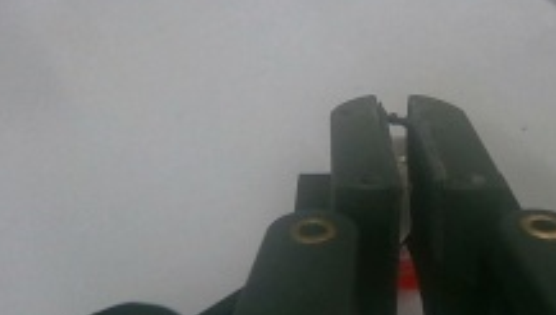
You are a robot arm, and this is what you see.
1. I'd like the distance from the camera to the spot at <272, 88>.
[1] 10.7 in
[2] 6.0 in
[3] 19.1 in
[2] 6.0 in
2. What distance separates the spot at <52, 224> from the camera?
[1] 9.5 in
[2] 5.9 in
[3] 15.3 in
[2] 5.9 in
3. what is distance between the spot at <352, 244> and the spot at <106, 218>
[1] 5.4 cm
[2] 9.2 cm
[2] 9.2 cm
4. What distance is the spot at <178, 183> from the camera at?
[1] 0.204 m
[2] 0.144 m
[2] 0.144 m
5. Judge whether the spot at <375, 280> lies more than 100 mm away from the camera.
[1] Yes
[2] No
[2] No
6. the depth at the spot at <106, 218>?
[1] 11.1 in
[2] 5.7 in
[2] 5.7 in
